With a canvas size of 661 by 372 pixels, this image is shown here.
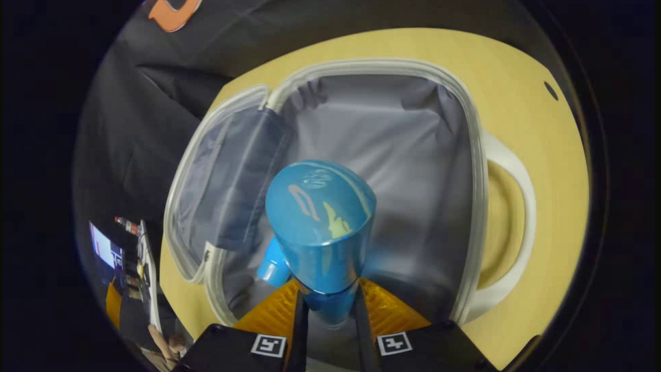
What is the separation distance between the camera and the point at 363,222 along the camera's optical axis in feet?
0.21

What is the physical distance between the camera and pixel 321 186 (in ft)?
0.22

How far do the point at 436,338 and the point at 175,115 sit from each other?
849 millimetres

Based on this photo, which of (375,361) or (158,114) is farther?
(158,114)

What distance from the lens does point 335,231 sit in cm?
6.1

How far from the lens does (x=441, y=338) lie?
57mm

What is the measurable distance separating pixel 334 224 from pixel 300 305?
0.227 ft

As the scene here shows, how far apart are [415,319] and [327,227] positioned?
70 millimetres

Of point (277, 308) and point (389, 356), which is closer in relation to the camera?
point (389, 356)

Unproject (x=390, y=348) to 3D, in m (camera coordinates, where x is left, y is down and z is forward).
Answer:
(-0.022, 0.065, 0.057)

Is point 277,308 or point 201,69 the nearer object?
point 277,308

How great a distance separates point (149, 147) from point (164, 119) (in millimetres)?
170

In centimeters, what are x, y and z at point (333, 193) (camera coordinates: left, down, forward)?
(-0.1, 0.2, 6.6)

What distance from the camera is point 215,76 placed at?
0.54 metres

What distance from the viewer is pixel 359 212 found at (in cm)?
6.4

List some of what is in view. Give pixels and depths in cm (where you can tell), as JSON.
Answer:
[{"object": "bottle", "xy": [320, 228], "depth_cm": 6.1}, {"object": "open suitcase", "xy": [472, 143]}]

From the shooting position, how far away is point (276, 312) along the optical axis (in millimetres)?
89

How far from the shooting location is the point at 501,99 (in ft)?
0.74
